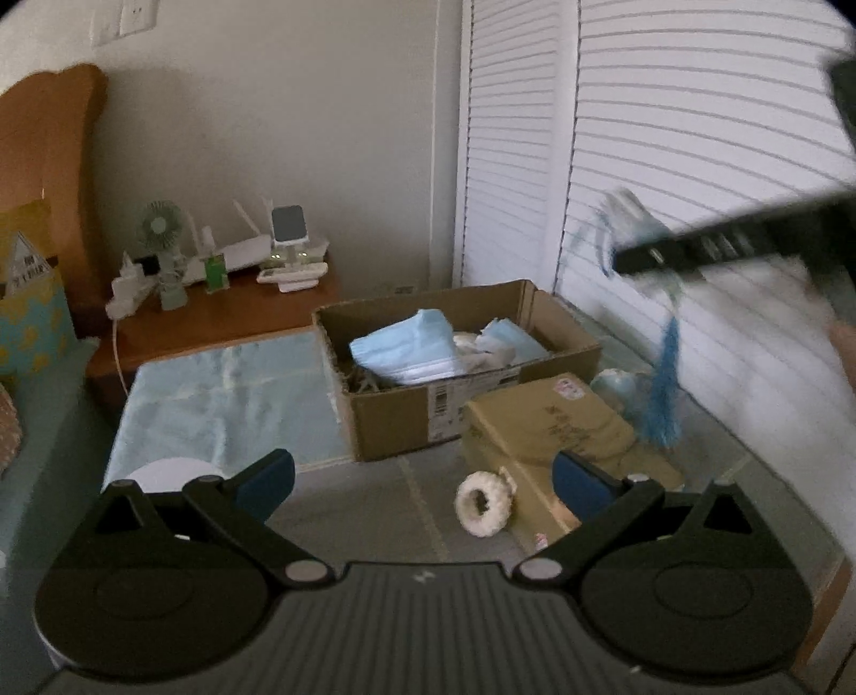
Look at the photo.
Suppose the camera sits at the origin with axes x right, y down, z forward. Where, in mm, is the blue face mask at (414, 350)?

(-8, -6, 277)

